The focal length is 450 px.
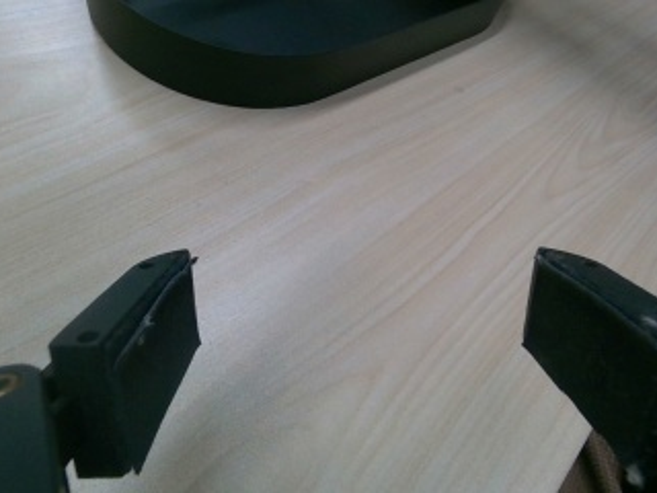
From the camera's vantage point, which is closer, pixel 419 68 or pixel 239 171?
pixel 239 171

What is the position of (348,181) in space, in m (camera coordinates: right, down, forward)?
(0.009, -0.029, 0.202)

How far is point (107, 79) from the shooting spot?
195 millimetres

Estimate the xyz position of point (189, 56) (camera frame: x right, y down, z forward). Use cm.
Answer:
(-5.8, -8.0, 18.5)

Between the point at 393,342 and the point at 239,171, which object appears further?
the point at 239,171

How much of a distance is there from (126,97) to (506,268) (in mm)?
184

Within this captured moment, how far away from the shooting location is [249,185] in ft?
0.61

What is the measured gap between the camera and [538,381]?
0.571 feet

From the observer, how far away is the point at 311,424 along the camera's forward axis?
14.3cm

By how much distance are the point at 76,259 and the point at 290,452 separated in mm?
96

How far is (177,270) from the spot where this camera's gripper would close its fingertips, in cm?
4.5

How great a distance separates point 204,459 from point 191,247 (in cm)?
7.2

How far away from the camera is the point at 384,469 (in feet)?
0.47

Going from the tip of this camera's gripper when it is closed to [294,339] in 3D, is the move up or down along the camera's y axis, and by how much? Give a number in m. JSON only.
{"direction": "down", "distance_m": 0.025}

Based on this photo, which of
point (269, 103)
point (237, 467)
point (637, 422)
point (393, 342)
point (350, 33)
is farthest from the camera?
point (350, 33)

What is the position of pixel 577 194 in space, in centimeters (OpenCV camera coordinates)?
(13.4, -2.8, 24.1)

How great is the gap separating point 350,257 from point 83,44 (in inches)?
6.22

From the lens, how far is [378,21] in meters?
0.28

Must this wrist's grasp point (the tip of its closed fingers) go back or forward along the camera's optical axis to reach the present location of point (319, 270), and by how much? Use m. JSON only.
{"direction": "forward", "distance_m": 0.060}

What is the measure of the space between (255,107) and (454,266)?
0.12m

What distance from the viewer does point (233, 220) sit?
17.5cm

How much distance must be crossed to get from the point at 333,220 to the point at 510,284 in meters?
0.08

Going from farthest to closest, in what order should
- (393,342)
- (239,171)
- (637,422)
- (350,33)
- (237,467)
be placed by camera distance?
(350,33) > (239,171) > (393,342) > (237,467) > (637,422)

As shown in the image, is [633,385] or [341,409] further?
[341,409]

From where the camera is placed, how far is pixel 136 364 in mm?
70

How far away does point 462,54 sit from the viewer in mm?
285

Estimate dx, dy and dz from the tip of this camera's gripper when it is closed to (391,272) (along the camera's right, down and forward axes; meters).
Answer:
(0.018, 0.003, 0.068)
